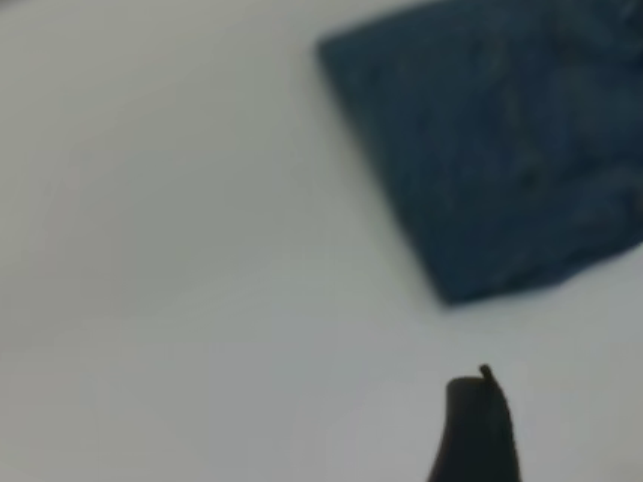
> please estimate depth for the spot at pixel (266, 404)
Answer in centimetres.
55.6 centimeters
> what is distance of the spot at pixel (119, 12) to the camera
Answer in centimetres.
65.1 centimeters
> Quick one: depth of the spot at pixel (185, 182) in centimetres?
60.0 centimeters
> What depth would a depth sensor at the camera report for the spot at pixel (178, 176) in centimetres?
60.1 centimeters
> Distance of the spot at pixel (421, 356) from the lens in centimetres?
56.4 centimeters
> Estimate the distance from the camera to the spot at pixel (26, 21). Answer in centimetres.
65.3 centimeters
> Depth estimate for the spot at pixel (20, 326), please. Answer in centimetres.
56.4 centimeters
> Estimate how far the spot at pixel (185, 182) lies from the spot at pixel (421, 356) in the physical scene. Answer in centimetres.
18.8 centimeters
